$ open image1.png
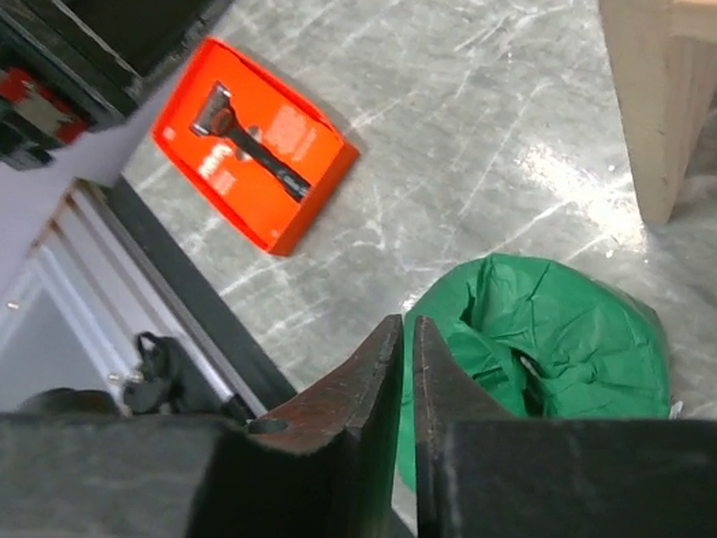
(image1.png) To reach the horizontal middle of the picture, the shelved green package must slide left.
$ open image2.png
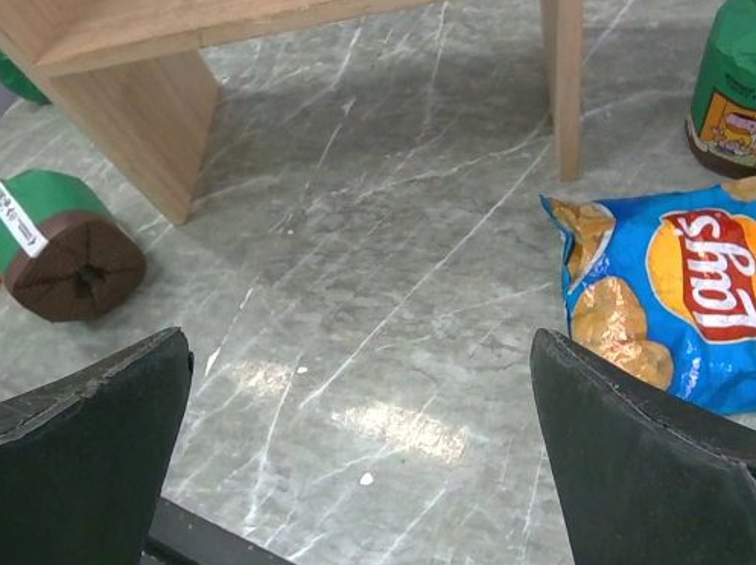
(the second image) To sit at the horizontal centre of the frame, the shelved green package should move right.
